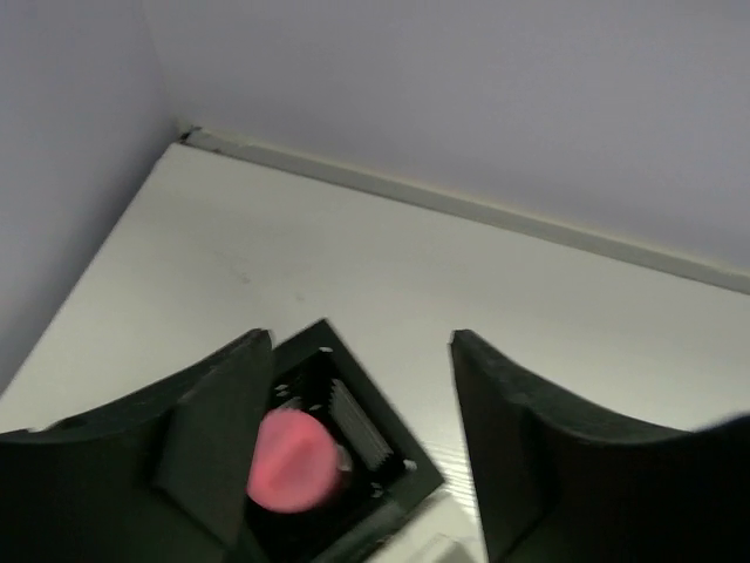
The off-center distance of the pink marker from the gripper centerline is 29mm left.
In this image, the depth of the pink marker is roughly 191mm.
